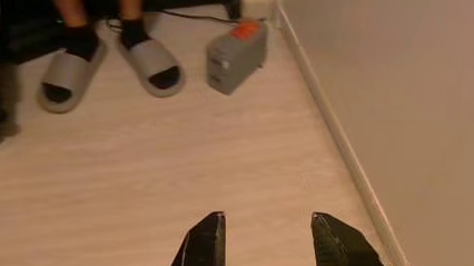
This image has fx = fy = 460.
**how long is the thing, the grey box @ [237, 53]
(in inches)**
7.8 inches.

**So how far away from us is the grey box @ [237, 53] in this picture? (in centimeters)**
108.9 centimeters.

